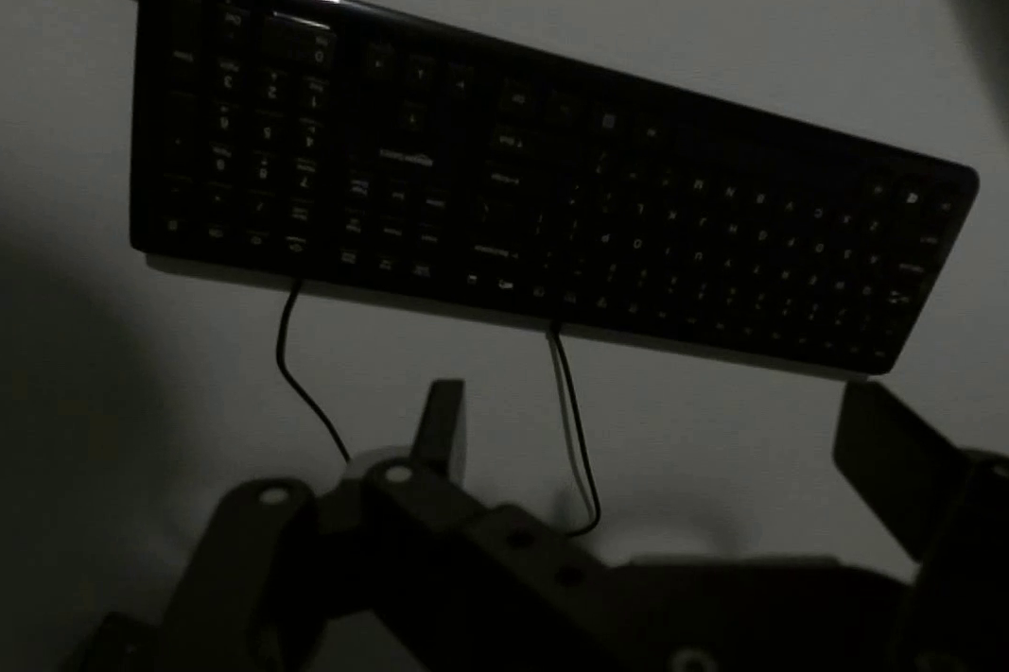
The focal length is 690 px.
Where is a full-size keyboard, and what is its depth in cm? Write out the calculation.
Location: (540, 184)
Edge pixels: (131, 113), (953, 246)
Apparent size = √((953 − 131)² + (246 − 113)²) = 833 px
True size ≈ 45.0 cm
Depth = focal length × true size ÷ apparent size = 690 × 45.0 ÷ 833 = 37.3 cm
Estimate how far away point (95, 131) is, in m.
0.332
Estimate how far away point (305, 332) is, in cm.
39.0
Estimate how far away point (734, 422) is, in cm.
46.7
